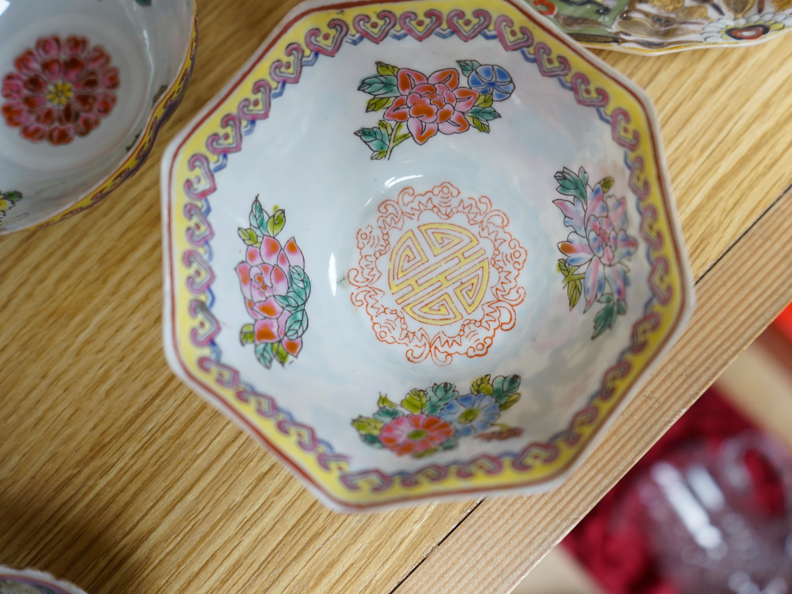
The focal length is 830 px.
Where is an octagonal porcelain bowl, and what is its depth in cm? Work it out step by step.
Location: (419, 247)
Endpoints: (166, 300), (668, 198)
Apparent size = sqrt((668 - 166)^2 + (300 - 198)^2) = 512 px
Physical size: about 11.5 cm
Distance = focal length * physical size / apparent size = 830 * 11.5 / 512 = 18.6 cm
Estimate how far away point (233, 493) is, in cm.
19.1
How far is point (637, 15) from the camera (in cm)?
19.3
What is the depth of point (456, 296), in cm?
19.6
